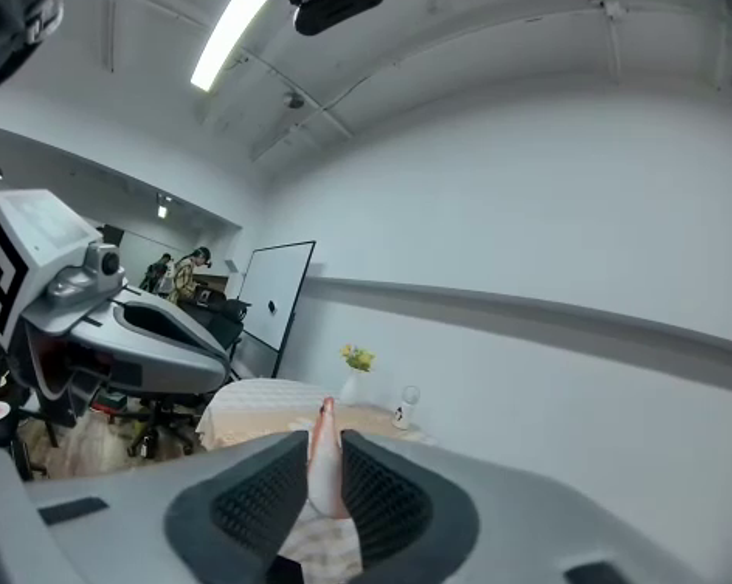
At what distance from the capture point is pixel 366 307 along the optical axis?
1660 mm

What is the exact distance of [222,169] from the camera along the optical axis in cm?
267.8

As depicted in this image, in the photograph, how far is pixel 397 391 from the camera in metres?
1.313

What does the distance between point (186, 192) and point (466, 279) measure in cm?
318.6

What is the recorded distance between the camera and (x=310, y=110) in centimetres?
199.8

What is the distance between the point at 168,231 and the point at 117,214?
123.3cm

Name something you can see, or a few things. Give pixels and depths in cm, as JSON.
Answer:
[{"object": "shrimp", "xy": [324, 462], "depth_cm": 8.9}, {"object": "table", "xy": [267, 398], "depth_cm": 87.0}]

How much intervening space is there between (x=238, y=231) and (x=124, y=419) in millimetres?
2791

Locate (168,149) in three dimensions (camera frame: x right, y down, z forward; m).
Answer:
(-2.353, -1.906, 2.100)

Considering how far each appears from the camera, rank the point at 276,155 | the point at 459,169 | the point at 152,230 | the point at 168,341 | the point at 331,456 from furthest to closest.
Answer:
1. the point at 152,230
2. the point at 276,155
3. the point at 459,169
4. the point at 168,341
5. the point at 331,456

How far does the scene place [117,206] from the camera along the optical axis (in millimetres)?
3223

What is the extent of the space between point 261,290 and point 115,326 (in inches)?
83.76

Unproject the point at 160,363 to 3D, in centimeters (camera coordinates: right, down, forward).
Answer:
(-12.3, 4.1, 10.3)

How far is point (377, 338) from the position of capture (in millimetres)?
1525

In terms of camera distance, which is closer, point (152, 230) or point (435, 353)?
point (435, 353)

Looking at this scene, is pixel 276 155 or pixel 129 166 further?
pixel 276 155

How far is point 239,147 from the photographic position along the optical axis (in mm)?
2835

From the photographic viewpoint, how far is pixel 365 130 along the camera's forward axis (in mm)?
2160
